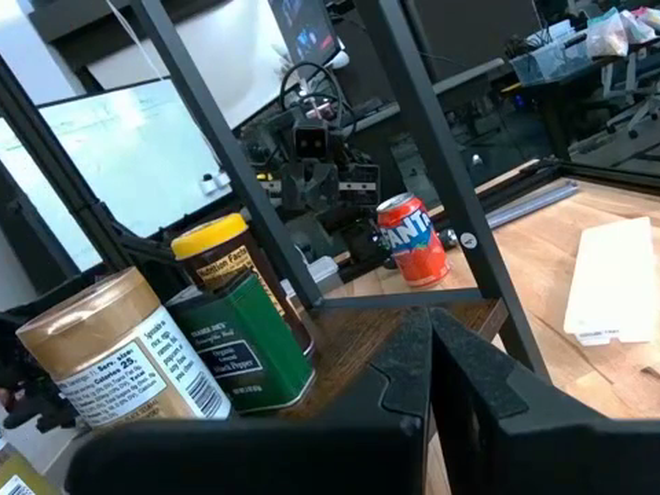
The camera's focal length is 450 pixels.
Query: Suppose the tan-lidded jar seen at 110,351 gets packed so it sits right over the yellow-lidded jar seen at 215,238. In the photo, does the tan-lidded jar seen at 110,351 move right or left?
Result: right
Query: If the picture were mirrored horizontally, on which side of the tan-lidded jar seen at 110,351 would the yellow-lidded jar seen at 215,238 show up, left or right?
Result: left
